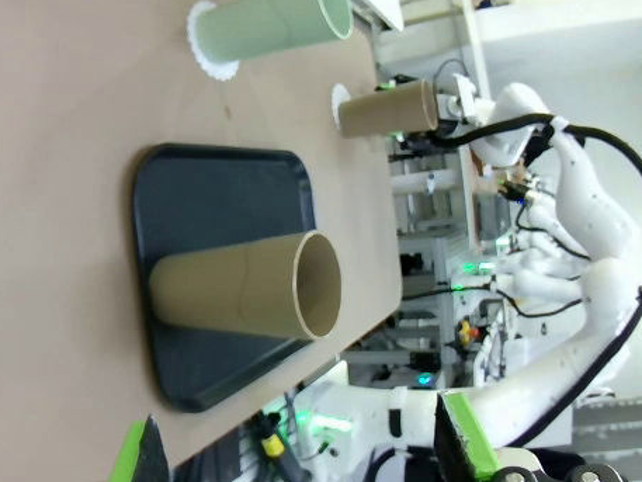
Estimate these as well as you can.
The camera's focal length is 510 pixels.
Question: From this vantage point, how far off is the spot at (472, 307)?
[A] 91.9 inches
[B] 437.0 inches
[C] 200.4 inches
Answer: A

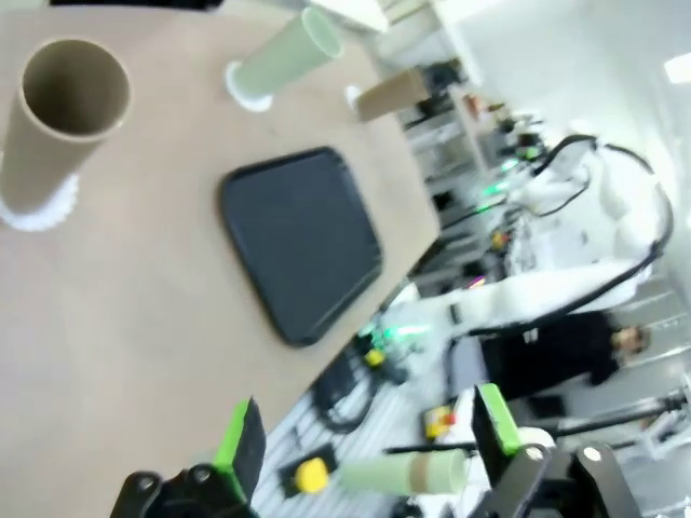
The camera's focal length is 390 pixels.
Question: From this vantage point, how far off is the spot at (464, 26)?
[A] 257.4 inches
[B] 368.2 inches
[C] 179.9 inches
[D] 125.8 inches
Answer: D

